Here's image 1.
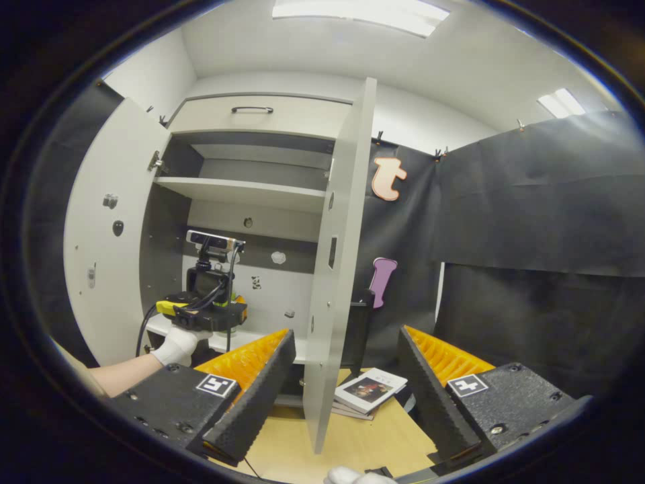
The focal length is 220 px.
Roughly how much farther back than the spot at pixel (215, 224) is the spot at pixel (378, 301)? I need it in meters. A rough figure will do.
0.33 m.
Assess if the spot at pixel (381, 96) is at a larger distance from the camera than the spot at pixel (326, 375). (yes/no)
Yes.
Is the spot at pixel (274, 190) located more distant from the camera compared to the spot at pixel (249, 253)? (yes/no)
No.
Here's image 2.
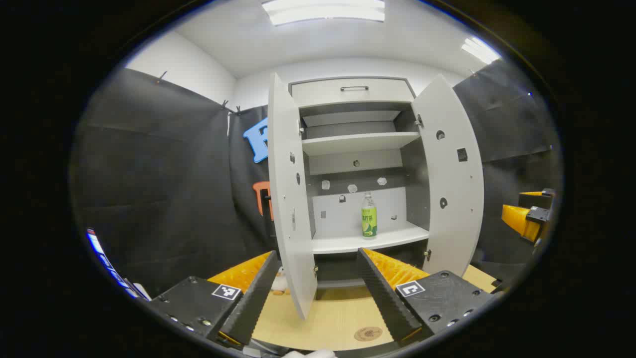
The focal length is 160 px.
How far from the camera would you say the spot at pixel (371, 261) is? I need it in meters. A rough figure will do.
0.11 m.
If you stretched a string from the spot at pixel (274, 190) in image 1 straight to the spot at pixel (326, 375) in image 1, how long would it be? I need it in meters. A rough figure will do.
0.42 m.
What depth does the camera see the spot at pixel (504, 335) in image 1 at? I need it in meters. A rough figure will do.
0.55 m.
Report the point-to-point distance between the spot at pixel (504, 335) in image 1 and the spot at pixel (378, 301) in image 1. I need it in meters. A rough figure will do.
0.64 m.
